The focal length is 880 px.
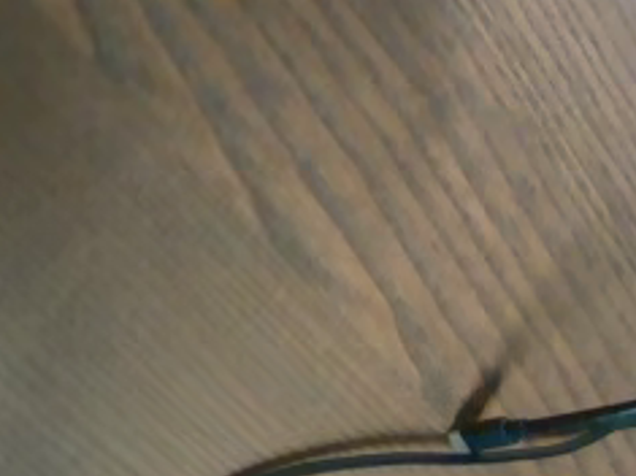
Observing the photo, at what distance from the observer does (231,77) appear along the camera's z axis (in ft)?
0.862

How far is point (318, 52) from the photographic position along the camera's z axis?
0.277 metres

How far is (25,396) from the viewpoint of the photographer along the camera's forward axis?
0.241 meters

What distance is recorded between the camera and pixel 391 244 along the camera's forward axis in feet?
0.986

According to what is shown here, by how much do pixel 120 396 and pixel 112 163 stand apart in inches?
2.73

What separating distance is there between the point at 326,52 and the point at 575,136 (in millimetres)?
106

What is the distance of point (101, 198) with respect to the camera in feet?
0.807

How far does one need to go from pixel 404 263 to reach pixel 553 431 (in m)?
0.101

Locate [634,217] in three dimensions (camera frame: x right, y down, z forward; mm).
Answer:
(114, -6, 357)

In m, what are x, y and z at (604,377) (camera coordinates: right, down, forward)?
(0.107, 0.055, 0.362)

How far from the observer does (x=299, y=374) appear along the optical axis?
28.9 cm

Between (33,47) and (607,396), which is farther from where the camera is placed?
(607,396)

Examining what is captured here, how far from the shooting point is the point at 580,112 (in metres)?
0.335

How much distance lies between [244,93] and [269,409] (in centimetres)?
10.0

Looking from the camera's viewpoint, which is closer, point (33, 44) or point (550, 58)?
point (33, 44)

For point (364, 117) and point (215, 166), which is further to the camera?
point (364, 117)

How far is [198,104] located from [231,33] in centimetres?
2.2

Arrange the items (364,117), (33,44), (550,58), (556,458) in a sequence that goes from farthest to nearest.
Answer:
1. (556,458)
2. (550,58)
3. (364,117)
4. (33,44)

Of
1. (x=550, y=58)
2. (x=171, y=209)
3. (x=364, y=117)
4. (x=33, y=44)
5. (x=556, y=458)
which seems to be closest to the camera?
(x=33, y=44)

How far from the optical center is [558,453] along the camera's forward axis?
0.355 metres

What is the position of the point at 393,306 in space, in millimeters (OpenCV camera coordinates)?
(24, 24, 305)

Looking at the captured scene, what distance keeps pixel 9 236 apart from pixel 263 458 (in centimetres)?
11.3

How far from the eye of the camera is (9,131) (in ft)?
0.755
